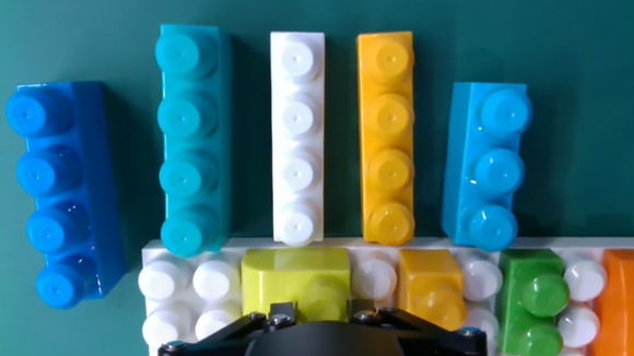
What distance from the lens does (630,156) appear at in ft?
1.049

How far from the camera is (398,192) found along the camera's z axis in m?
0.294

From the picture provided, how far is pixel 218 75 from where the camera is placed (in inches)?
10.75

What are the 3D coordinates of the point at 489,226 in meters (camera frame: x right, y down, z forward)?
(0.095, 0.027, 0.270)

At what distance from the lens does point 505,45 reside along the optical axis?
306 mm

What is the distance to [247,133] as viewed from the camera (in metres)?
0.318

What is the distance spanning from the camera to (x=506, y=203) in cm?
28.2

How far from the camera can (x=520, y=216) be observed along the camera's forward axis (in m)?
0.329

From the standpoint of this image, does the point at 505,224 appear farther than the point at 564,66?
No

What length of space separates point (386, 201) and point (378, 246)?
0.098 ft

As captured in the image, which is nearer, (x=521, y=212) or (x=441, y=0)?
(x=441, y=0)

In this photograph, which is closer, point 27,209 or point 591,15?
point 591,15

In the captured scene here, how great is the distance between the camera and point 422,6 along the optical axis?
0.991 ft

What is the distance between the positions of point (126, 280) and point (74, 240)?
7.0cm

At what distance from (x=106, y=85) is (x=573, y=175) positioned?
305mm

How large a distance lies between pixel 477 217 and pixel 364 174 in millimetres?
70

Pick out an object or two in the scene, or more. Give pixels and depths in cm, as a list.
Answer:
- green brick (537, 303): 27.9 cm
- orange-yellow brick (387, 138): 28.4 cm
- teal brick (192, 140): 26.6 cm
- small orange brick (431, 287): 26.9 cm
- yellow brick (296, 282): 25.0 cm
- light blue brick (485, 167): 26.4 cm

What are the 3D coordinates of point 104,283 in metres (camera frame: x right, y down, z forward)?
(-0.126, 0.063, 0.297)
